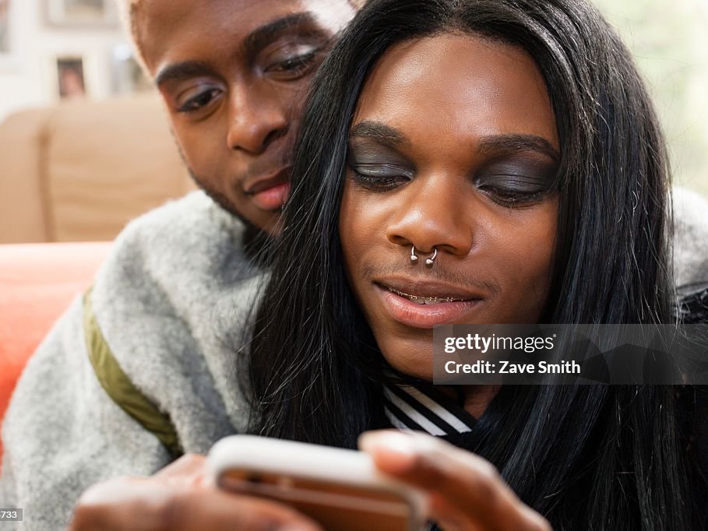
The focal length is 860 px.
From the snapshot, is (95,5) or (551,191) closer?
(551,191)

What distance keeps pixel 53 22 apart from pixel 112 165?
0.61 m

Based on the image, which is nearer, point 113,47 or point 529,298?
point 529,298

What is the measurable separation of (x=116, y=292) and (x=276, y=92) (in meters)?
0.30

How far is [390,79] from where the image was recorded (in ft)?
2.48

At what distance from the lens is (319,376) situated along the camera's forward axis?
2.75 ft

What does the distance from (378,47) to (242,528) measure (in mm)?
517

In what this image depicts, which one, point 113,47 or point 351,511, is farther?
point 113,47

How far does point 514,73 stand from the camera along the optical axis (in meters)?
0.72

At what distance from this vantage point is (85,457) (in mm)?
940

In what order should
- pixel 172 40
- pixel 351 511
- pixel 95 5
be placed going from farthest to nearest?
pixel 95 5 > pixel 172 40 > pixel 351 511

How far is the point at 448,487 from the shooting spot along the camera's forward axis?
386mm

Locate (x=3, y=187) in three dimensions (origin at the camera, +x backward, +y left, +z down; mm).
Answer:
(-2296, 930, -208)

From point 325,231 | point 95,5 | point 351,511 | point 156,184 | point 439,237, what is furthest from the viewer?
point 95,5

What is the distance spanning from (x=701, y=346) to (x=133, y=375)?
0.59 m

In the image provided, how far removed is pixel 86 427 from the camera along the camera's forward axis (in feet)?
3.17

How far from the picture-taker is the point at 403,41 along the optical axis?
0.77m

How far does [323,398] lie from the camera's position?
0.83 meters

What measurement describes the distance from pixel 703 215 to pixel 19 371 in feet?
2.70

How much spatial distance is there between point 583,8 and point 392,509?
55 cm

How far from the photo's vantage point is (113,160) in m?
2.16

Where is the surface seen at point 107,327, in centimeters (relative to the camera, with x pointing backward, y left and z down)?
(-98, 28, 7)

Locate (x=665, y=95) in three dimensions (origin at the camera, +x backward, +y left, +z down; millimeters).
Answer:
(-2097, -756, -413)
